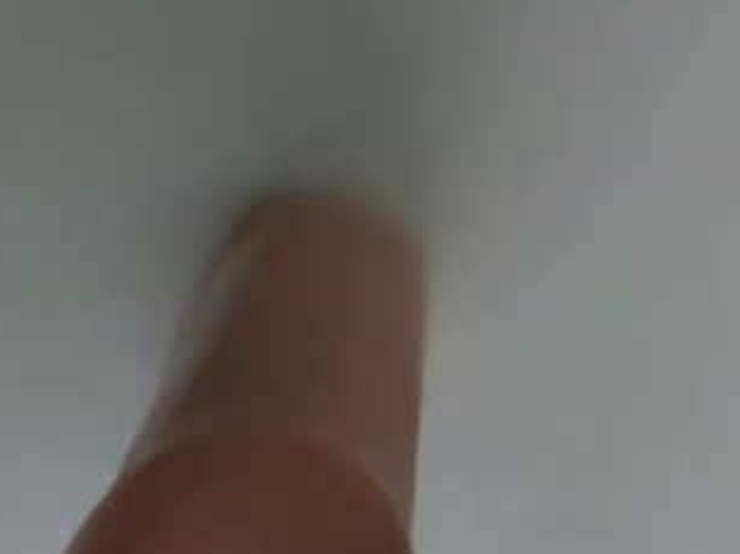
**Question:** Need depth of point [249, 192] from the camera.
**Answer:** Around 17.5 cm.

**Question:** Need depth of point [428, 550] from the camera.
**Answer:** Around 18.7 cm.

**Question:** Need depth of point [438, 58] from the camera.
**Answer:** Around 16.9 cm.

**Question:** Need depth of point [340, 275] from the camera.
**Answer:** Around 16.0 cm.

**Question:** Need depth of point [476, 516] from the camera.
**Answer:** Around 18.5 cm.

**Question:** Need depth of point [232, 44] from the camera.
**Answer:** Around 17.0 cm.

